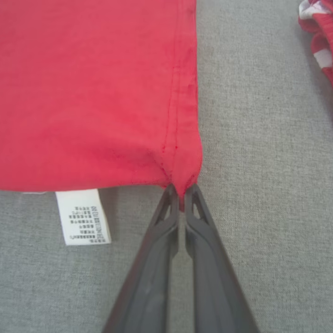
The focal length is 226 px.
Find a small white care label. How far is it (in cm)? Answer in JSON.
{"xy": [82, 217], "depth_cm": 12.2}
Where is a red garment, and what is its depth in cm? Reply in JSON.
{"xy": [32, 92], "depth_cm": 15.7}
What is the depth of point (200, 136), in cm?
15.4
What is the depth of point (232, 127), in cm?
15.8
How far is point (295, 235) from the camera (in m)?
0.139
